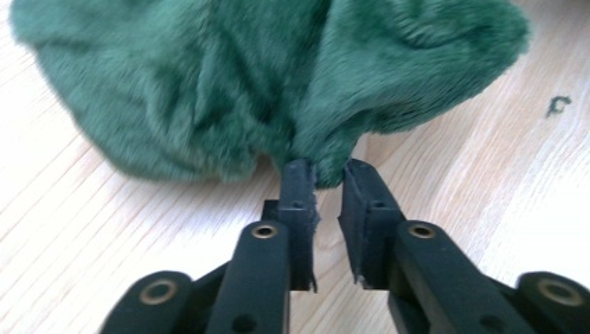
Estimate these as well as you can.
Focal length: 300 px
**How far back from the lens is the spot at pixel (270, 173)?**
146mm

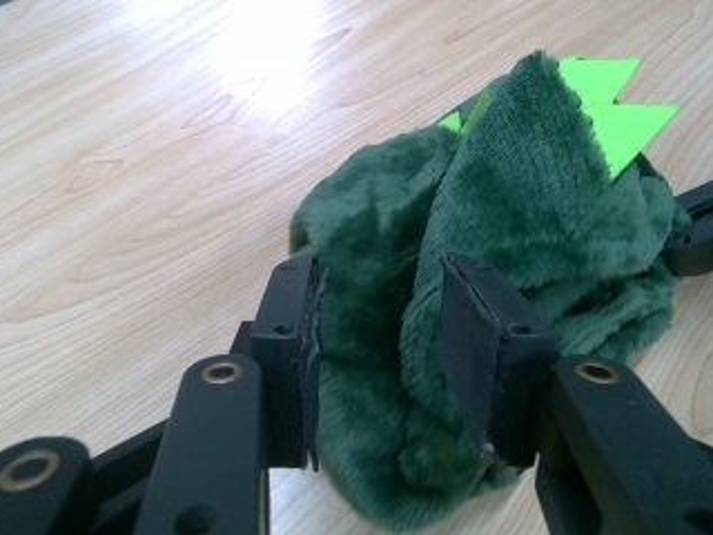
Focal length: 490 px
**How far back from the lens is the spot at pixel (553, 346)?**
75mm

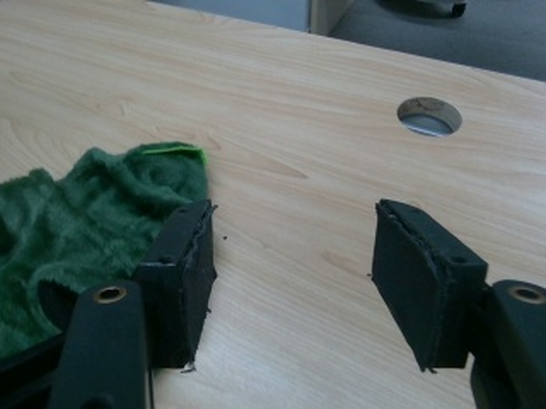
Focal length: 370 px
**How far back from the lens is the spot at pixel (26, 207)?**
236mm

